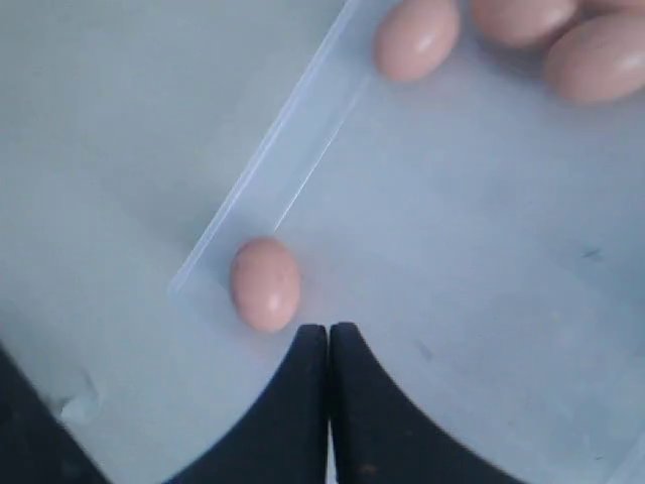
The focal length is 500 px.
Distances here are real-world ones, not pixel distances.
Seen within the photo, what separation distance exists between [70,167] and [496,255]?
32.6 cm

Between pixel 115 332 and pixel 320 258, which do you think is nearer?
pixel 320 258

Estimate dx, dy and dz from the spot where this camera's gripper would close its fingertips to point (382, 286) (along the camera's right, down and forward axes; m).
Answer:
(0.035, 0.005, 0.175)

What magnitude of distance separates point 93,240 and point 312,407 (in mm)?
345

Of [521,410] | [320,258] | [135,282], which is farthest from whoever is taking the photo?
[135,282]

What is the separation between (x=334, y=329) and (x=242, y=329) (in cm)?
22.4

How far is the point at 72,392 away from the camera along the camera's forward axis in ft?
1.21

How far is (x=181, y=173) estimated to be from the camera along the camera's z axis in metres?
0.36

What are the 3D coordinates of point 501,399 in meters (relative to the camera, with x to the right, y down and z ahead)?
(0.095, 0.094, 0.265)

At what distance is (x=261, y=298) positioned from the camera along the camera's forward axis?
10.75 inches

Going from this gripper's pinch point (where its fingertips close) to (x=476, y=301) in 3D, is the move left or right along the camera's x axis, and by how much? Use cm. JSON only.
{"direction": "right", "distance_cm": 8.4}

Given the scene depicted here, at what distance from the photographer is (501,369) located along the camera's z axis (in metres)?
0.27

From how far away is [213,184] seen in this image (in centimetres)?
34.8

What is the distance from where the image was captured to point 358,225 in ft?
1.00

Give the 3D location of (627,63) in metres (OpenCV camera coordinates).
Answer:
(0.140, -0.073, 0.229)

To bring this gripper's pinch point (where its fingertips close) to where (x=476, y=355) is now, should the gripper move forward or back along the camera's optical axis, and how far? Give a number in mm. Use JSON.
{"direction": "forward", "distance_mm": 152}

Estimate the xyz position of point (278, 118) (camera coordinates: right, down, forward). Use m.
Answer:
(-0.029, -0.071, 0.338)

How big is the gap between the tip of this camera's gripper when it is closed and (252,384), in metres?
0.21

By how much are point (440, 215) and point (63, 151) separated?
0.30 meters

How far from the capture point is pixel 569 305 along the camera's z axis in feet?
0.85

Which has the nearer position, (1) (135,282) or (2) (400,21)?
(2) (400,21)

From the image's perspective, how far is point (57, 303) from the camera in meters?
0.38

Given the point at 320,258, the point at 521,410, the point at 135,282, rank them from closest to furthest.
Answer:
the point at 521,410, the point at 320,258, the point at 135,282

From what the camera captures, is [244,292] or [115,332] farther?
[115,332]

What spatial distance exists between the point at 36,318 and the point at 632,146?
42.1 cm

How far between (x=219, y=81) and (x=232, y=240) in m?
0.12

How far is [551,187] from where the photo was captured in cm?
27.2
